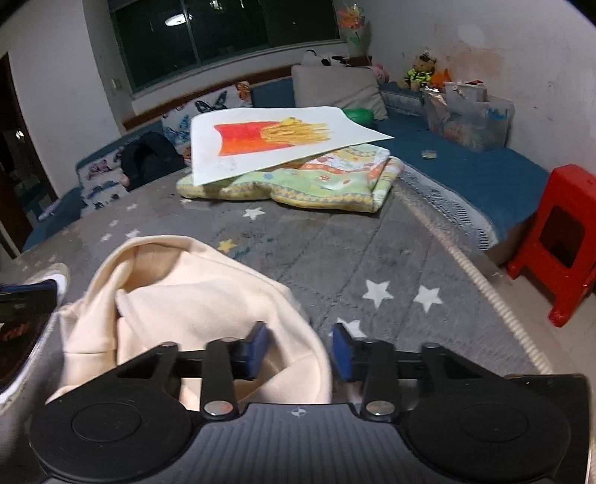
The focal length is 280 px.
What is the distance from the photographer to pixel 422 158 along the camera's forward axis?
1018 millimetres

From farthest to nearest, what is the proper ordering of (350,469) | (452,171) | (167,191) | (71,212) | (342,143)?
(71,212) > (452,171) > (167,191) > (342,143) > (350,469)

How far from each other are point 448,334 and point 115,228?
47.8cm

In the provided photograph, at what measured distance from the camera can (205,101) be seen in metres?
1.46

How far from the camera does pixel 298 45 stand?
6.377 ft

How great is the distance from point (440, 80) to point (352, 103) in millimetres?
593

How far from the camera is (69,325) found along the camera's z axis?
6.53 inches

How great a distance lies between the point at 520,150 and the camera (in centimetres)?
93.9

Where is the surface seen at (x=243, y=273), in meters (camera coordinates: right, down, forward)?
(-0.035, 0.007, 0.166)

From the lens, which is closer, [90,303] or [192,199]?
[90,303]

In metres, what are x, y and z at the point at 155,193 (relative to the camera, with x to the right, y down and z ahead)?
(-0.271, -0.128, 0.456)

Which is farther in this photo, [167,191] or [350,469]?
[167,191]

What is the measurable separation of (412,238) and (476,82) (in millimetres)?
1363

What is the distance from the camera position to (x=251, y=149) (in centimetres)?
38.1

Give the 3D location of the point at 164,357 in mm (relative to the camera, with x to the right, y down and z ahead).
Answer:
(-42, 30, 76)

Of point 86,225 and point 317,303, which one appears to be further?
point 86,225

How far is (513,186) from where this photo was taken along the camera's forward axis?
78.7 centimetres

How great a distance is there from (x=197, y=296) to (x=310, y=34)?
2873 mm

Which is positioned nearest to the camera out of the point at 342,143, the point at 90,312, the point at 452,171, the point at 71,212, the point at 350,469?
the point at 350,469

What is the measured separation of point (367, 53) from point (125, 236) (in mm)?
2404

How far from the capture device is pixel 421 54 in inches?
50.26

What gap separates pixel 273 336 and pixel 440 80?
68.73 inches

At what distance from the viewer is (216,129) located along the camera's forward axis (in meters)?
0.40
